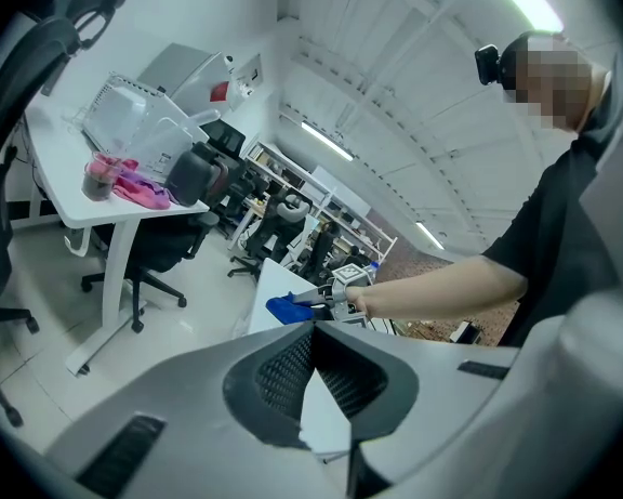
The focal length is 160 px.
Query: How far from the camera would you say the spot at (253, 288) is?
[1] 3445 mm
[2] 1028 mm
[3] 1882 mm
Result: [3]
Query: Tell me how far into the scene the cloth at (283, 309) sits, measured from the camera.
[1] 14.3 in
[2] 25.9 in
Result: [1]
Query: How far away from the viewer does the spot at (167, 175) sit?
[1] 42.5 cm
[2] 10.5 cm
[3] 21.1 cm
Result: [1]
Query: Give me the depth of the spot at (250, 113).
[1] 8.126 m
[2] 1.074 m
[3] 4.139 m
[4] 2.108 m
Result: [4]
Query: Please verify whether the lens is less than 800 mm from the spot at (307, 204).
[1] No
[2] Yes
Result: [1]
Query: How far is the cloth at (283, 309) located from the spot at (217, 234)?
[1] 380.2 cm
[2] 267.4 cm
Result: [2]
